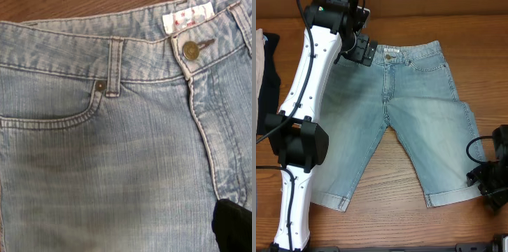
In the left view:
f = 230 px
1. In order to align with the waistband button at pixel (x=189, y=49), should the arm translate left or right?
Easy: right.
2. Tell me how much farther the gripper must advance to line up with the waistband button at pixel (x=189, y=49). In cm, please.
The waistband button at pixel (x=189, y=49) is 15.6 centimeters ahead.
